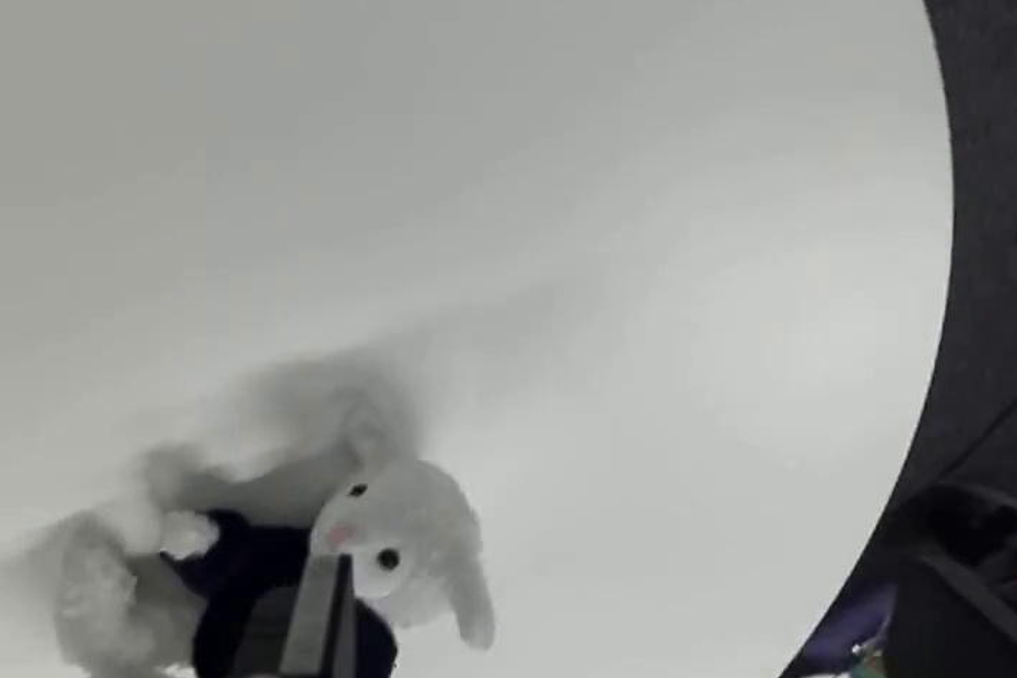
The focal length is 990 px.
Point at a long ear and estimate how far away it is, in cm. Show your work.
Position in the image: (466, 584)
Endpoints: (457, 556), (484, 649)
Size in the image = sqrt((484 - 457)^2 + (649 - 556)^2) = 97 px
Actual size: about 5.8 cm
Distance from the camera = focal length * actual size / size in the image = 990 * 5.8 / 97 = 59.2 cm
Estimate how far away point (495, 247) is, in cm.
60.6
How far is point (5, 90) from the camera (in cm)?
47.4
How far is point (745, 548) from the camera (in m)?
0.85
